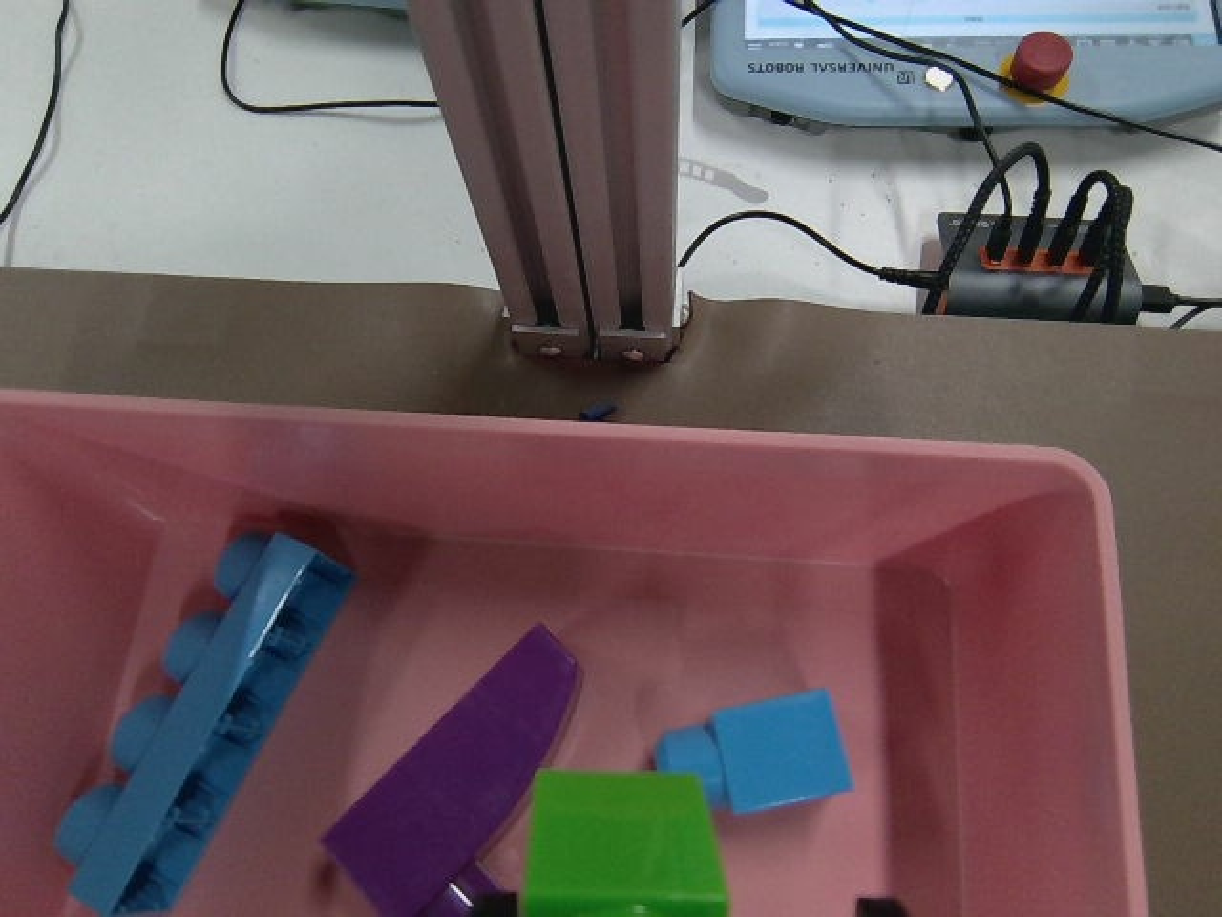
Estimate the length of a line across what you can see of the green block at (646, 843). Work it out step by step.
Physical size: about 3.0 cm
Opposite edges: (527, 843), (716, 843)
Apparent size = 716 - 527 = 189 px
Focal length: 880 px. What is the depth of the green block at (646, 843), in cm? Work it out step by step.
Distance = focal length * physical size / apparent size = 880 * 3.0 / 189 = 14.0 cm
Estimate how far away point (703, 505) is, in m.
0.282
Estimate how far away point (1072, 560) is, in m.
0.235
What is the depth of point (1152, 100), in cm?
47.6
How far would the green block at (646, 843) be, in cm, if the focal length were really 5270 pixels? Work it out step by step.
Distance = focal length * physical size / apparent size = 5270 * 3.0 / 189 = 83.7 cm
